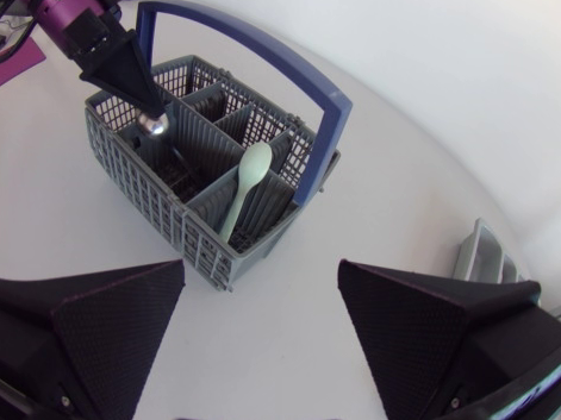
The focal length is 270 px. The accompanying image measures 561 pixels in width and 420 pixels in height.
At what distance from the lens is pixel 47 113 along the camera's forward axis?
0.998 ft

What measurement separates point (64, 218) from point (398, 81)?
0.720 metres

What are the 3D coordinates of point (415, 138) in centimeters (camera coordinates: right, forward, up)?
(31.5, 55.9, 16.2)

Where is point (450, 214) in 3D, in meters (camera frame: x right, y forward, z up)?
(0.336, 0.459, -0.013)

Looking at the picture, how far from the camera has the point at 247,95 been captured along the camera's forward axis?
0.918 ft

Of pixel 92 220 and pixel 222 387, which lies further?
pixel 92 220

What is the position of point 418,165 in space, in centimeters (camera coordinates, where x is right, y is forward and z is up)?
(28.6, 50.2, 8.7)

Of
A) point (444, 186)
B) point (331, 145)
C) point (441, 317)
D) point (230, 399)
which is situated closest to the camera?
point (441, 317)

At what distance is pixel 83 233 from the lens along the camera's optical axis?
0.814 feet

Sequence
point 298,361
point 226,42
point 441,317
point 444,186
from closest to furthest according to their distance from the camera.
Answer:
point 441,317 < point 298,361 < point 444,186 < point 226,42

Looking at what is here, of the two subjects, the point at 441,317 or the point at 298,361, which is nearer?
the point at 441,317

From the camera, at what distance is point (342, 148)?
1.478 feet

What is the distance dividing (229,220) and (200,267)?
0.171ft

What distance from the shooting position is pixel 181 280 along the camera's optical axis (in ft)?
0.331

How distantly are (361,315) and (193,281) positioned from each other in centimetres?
22.0

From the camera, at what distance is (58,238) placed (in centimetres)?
23.3

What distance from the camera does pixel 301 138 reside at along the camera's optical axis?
0.269 m

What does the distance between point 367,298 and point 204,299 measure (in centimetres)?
21.7

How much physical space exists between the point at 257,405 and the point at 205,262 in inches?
6.18

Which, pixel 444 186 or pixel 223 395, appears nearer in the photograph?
pixel 223 395

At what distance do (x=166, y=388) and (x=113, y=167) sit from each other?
0.228 metres

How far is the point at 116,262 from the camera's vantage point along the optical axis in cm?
24.8

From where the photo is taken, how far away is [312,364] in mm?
257
